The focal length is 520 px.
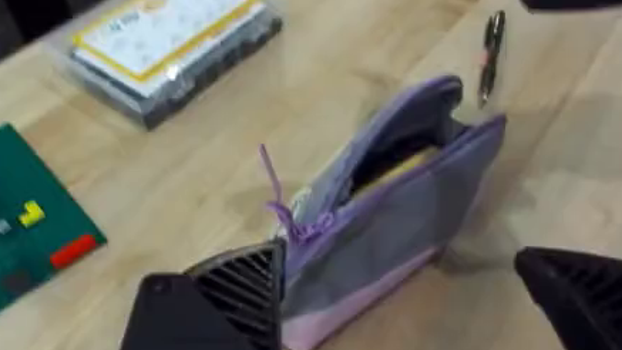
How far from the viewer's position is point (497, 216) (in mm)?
420

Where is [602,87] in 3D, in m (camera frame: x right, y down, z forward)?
(0.283, -0.084, 0.526)

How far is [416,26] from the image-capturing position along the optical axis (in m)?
0.568

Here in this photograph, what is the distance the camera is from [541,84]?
0.523m

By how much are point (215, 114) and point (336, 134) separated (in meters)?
0.110

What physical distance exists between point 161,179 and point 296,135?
12.3cm

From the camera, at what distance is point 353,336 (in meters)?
0.348

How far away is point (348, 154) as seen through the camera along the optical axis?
12.41 inches

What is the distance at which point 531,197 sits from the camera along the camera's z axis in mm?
435

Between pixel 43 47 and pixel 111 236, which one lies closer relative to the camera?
pixel 111 236

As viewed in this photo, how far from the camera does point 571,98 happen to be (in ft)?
1.683

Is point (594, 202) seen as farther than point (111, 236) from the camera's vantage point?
Yes

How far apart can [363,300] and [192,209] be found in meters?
0.153

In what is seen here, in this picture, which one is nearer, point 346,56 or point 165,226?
point 165,226

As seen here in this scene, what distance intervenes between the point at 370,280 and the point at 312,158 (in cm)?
13.8

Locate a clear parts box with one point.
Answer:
(177,39)

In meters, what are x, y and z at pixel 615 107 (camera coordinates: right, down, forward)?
(0.287, -0.063, 0.510)

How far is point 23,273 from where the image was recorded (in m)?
0.334
